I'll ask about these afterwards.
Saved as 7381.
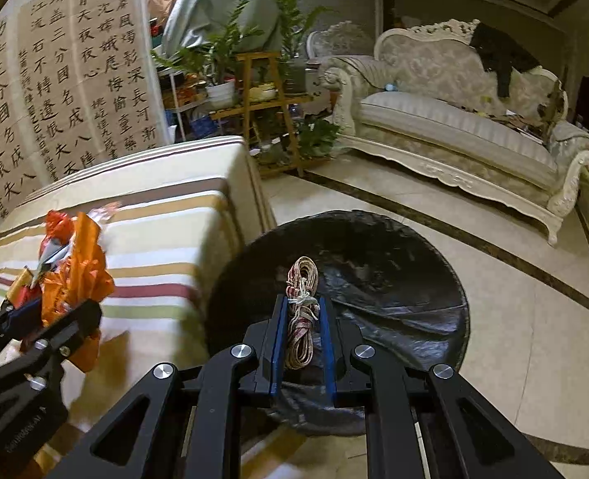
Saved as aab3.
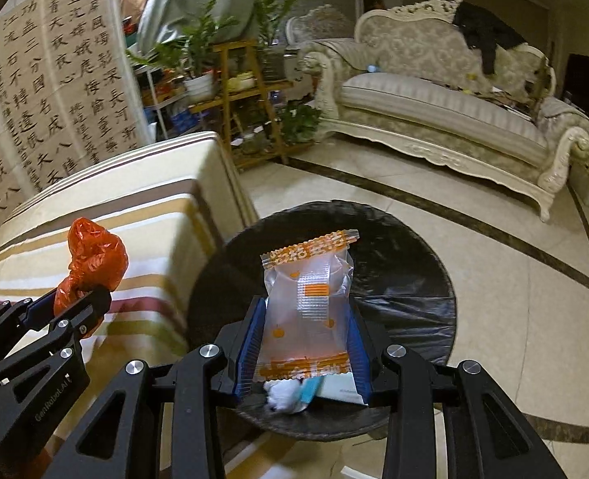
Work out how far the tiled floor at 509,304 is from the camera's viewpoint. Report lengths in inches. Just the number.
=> 27.8
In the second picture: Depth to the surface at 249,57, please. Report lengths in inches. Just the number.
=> 39.6
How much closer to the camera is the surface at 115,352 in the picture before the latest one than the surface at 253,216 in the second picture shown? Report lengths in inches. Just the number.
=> 15.2
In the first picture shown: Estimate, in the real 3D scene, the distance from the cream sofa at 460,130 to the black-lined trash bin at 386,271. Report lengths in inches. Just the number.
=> 46.6
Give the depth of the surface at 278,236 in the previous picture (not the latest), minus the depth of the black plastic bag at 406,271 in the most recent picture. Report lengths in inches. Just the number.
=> 1.9
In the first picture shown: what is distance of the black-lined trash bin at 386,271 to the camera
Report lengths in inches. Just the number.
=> 13.6
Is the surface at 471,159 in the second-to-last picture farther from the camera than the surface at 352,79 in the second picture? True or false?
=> false
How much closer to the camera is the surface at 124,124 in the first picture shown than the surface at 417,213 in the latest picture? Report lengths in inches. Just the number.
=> 10.2
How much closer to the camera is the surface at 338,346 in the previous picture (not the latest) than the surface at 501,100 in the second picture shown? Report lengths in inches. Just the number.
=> 32.6
